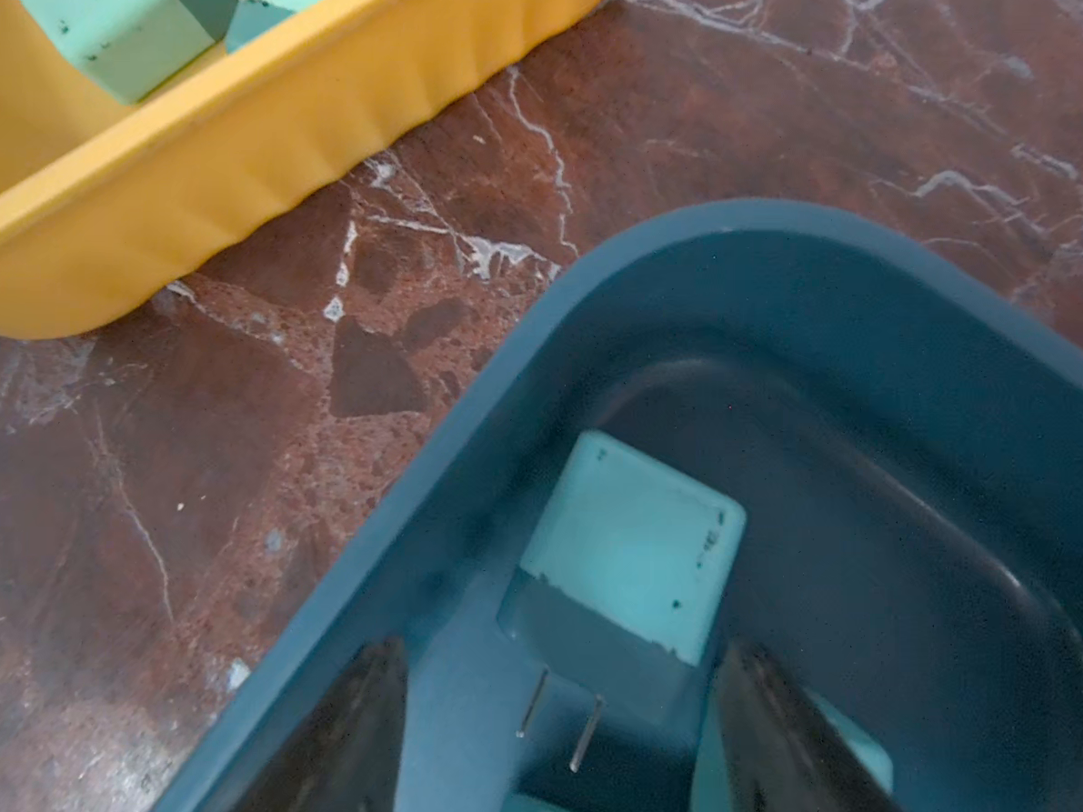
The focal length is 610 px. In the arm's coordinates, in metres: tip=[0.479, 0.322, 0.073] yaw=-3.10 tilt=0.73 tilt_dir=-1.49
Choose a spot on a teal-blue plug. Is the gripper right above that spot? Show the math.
Teal-blue plug: at (624, 567)
Spot straight below the gripper: (568, 628)
Gap right in the picture ≈ 0.011 m
Gap up in the picture ≈ 0.011 m
Picture right, in the arm's axes = (cos(yaw), sin(yaw)) = (cos(-3.10), sin(-3.10)) = (-0.999, -0.042)
Picture up, in the arm's axes = (-sin(yaw), cos(yaw)) = (0.042, -0.999)
Move = gap right × picture right + gap up × picture up = 0.011 × (-0.999, -0.042) + 0.011 × (0.042, -0.999) = (-0.011, -0.011) m
Target = tip + move = (0.479, 0.322) + (-0.011, -0.011) = (0.468, 0.311) m
Distance to move = √((-0.011)² + (-0.011)²) = 0.016 m
Lined up (within 0.02 m)? 0.016 < 0.02, so yes
